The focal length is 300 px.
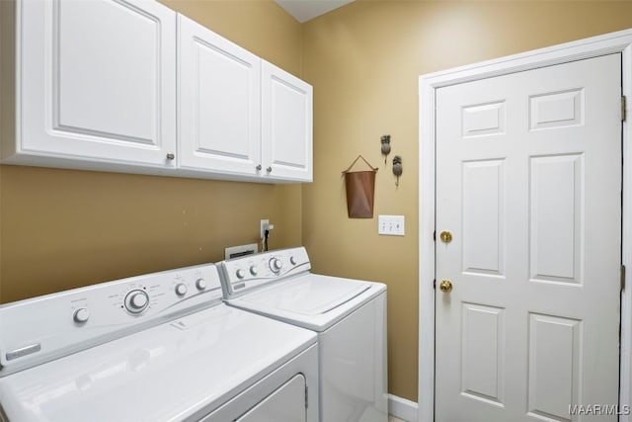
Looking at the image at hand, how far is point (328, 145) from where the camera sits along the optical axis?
2.29 m

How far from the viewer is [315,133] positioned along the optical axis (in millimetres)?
2357

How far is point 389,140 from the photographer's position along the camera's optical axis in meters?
2.01

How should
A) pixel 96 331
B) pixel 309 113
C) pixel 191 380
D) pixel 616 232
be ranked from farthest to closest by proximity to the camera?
pixel 309 113 → pixel 616 232 → pixel 96 331 → pixel 191 380

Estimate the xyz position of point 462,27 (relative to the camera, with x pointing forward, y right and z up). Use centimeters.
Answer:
(176, 87, 109)

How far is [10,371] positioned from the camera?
2.74 feet

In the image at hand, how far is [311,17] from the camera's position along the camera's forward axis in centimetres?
235

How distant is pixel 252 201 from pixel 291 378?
123 centimetres

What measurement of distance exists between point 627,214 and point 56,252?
97.6 inches

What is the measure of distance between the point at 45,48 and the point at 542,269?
2256 mm

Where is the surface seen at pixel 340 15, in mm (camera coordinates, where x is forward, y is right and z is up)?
(2219, 180, 1458)

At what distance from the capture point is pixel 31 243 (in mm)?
1091

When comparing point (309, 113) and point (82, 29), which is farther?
point (309, 113)

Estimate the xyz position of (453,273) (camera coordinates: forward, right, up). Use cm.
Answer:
(183, 85, -38)

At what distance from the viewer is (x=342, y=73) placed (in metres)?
2.21

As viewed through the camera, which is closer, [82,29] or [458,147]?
[82,29]

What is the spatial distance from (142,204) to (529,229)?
200 cm

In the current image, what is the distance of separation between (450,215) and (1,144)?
2029 millimetres

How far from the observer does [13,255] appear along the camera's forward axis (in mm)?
1052

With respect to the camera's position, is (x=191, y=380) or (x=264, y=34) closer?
(x=191, y=380)

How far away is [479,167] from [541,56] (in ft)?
2.04

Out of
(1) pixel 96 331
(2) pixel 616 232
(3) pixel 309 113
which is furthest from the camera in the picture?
(3) pixel 309 113

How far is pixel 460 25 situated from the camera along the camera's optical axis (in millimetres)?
1764
